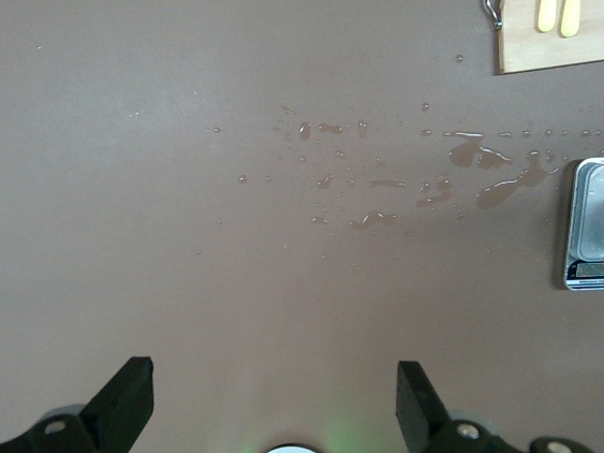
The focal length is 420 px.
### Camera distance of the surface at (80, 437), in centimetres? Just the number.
10.0

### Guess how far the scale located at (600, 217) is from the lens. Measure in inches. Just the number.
23.4

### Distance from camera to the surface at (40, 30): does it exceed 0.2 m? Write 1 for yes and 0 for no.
1

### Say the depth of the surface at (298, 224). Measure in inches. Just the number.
24.9

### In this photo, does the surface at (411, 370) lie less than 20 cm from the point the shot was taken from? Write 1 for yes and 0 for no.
1

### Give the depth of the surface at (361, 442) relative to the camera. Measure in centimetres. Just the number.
72.8

